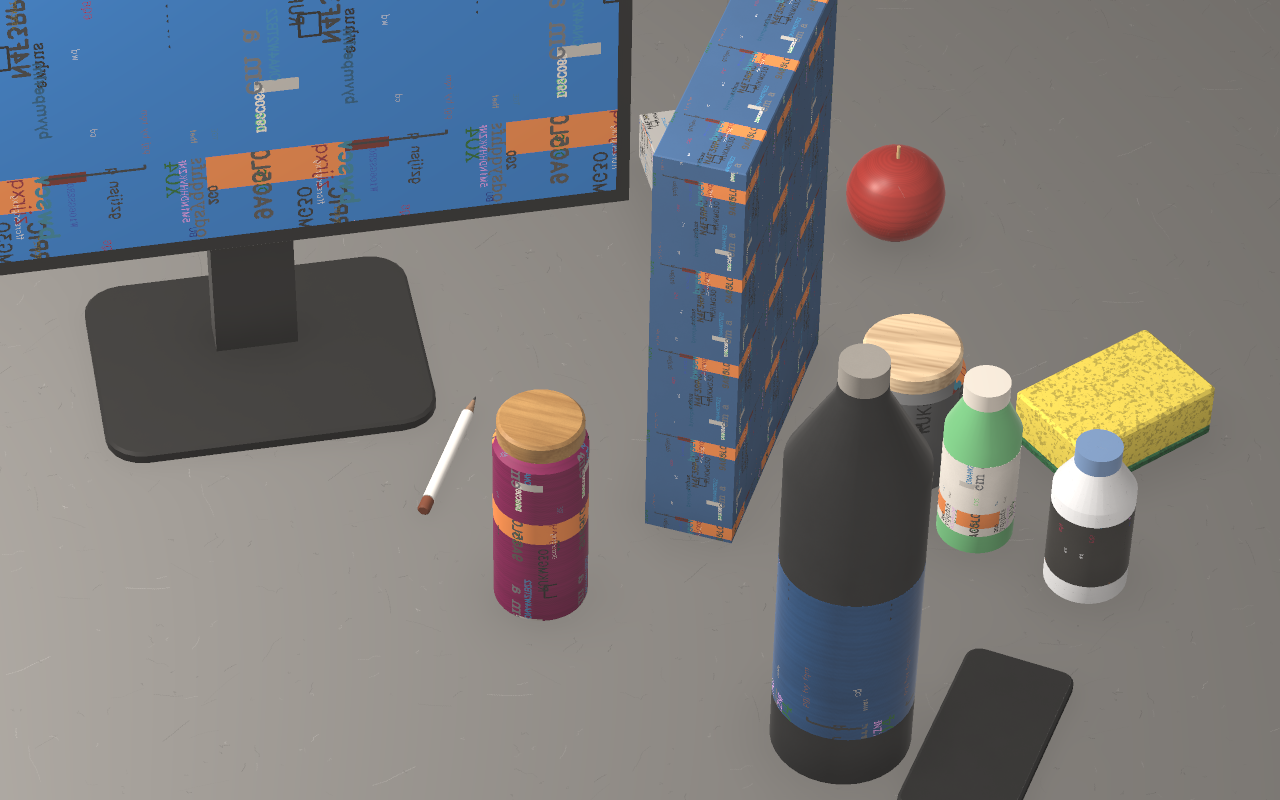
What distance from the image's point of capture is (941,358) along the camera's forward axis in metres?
2.907

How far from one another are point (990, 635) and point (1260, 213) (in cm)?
46.5

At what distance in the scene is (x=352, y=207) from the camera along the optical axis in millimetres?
2966

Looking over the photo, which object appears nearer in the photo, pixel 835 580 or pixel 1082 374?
pixel 835 580

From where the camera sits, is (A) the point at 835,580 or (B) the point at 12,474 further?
(B) the point at 12,474

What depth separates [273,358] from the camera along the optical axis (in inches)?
119.54

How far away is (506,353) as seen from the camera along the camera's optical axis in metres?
3.058

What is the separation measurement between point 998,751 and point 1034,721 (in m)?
0.035

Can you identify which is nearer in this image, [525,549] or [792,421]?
[525,549]

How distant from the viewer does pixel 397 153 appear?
2.942 m

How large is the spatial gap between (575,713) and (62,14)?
0.537 metres

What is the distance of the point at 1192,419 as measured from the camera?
2989 millimetres

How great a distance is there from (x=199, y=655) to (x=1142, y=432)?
2.066 ft

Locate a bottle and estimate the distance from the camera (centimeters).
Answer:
(980, 464), 287.2 centimeters

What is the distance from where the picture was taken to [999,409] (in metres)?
2.855

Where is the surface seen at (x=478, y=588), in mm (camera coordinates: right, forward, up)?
(-103, 2895, -120)

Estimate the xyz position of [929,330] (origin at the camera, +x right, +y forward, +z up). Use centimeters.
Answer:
(18.6, 292.6, 4.5)

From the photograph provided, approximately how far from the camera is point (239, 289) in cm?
300.7
